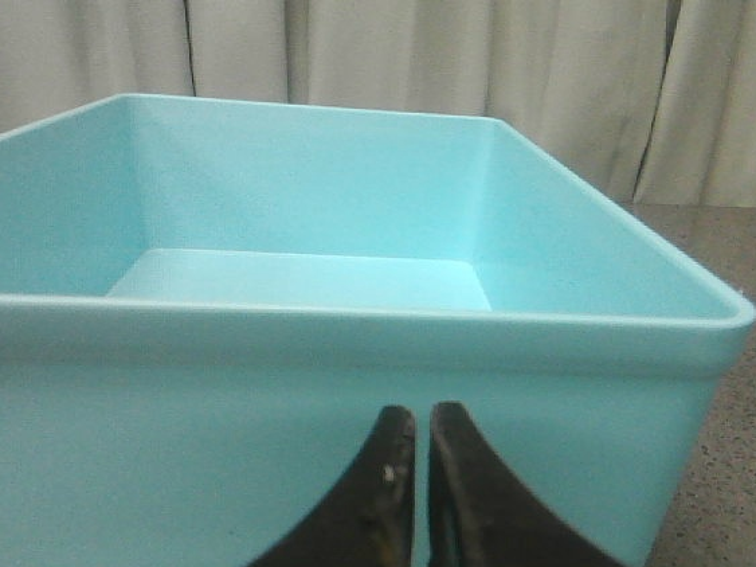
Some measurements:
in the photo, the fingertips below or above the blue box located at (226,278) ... below
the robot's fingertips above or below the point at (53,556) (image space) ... above
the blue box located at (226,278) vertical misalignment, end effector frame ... 6.3 centimetres down
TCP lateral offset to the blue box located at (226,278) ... 11.6 centimetres to the left
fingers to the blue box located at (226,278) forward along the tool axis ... 29.6 centimetres
